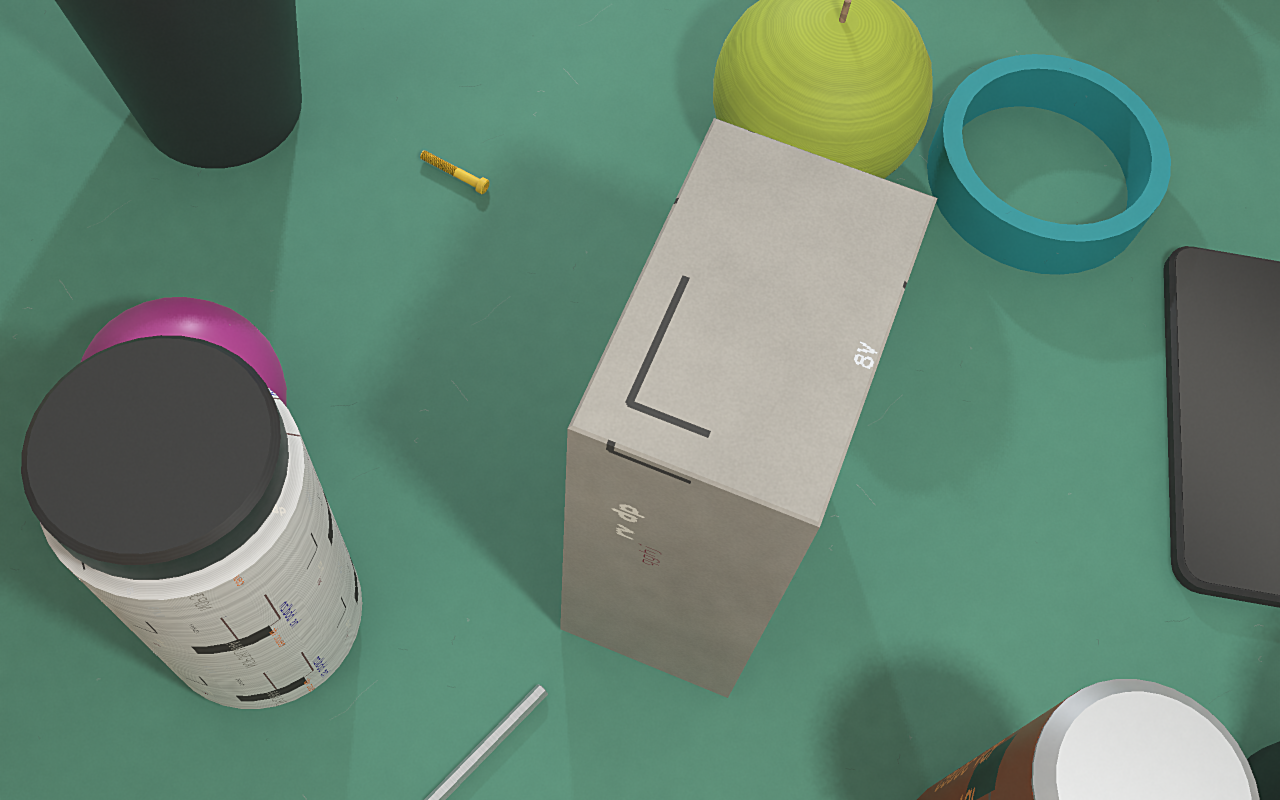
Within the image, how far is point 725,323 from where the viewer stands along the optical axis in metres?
0.307

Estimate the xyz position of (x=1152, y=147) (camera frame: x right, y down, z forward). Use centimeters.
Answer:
(20.4, -10.0, 51.6)

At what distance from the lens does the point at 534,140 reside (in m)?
0.528

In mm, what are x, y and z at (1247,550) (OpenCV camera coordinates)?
(215, 53, 459)

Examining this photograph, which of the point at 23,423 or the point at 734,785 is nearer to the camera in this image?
the point at 734,785

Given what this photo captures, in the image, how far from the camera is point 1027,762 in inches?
11.97

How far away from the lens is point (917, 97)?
1.556 ft

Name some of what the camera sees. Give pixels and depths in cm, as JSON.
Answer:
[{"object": "bolt", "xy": [456, 172], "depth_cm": 51.3}]

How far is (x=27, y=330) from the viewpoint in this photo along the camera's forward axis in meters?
0.475

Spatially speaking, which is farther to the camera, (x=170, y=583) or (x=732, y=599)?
(x=732, y=599)

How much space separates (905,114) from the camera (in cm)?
47.2

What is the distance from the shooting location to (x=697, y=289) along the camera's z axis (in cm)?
31.1

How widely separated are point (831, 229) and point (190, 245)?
28.0 centimetres

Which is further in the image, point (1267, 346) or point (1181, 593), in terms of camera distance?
point (1267, 346)

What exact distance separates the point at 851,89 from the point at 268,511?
259 millimetres

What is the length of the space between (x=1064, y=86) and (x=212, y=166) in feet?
1.138

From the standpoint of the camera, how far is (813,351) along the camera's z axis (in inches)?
12.03

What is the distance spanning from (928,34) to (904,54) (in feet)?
0.356
